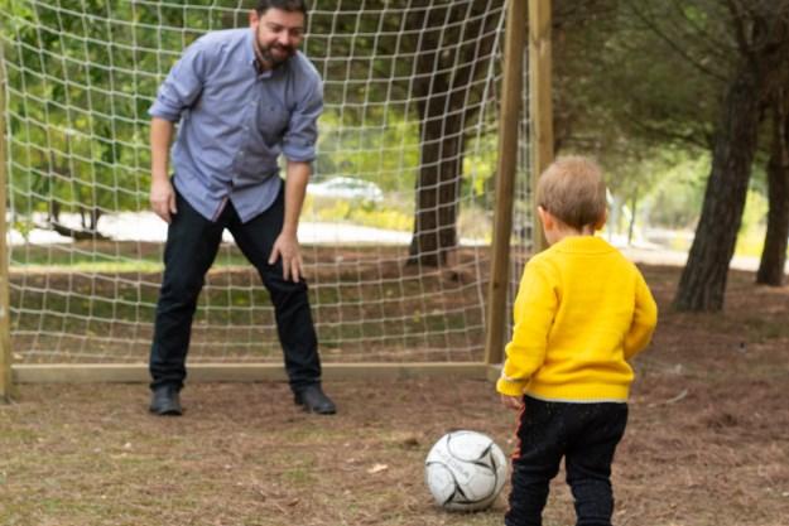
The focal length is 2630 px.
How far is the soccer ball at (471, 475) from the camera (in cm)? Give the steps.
Opposite edges: (424, 470), (508, 470)
True size: about 27.2 cm
Apparent size = 508 - 424 = 84 px
Distance = focal length * true size / apparent size = 2630 * 27.2 / 84 = 851.6 cm
